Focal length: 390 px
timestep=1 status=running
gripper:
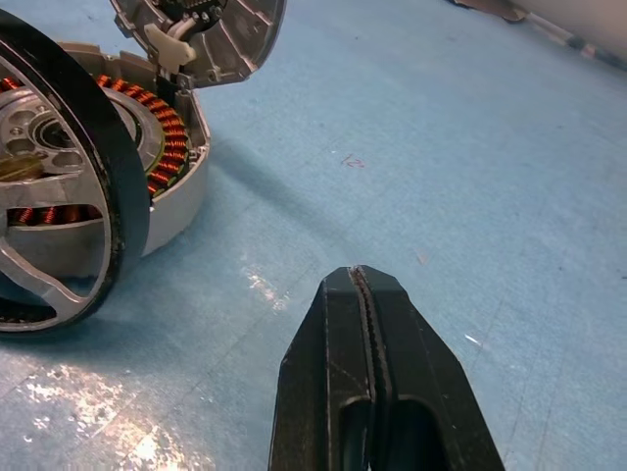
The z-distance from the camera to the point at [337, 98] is 24.2cm.
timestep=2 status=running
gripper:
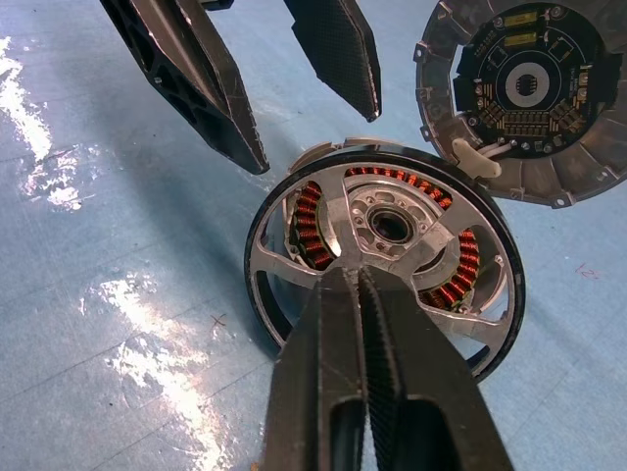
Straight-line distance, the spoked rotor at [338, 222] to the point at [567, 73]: 9.6cm.
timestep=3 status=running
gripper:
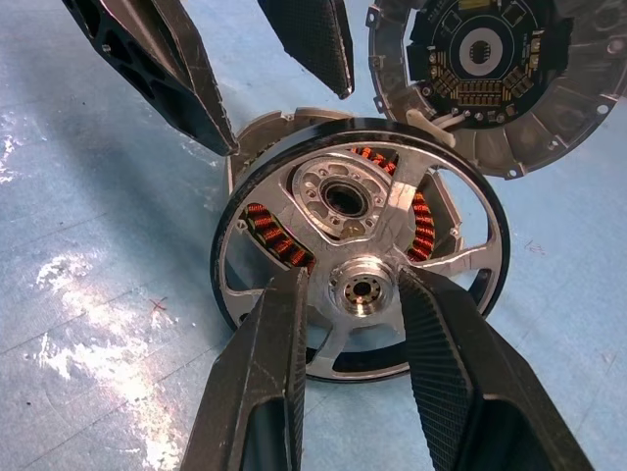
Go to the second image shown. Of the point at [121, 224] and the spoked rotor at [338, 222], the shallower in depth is the spoked rotor at [338, 222].
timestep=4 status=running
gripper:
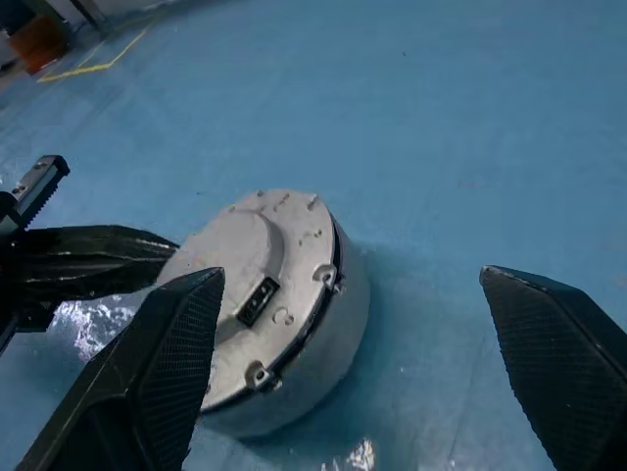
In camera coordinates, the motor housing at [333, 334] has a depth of 13.3cm.
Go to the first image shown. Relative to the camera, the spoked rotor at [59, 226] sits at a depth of 10.9cm.
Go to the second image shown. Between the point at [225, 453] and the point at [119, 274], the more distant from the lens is the point at [119, 274].
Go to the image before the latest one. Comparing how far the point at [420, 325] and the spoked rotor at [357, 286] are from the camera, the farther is the spoked rotor at [357, 286].
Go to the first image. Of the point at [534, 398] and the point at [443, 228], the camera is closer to the point at [534, 398].
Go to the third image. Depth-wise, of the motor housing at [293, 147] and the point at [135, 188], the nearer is the motor housing at [293, 147].
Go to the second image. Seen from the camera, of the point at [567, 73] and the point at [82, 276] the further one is the point at [82, 276].
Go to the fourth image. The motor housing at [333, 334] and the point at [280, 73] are 28.5cm apart.
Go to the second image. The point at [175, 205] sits 18.3cm from the camera.
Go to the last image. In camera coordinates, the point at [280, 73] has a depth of 35.0cm.
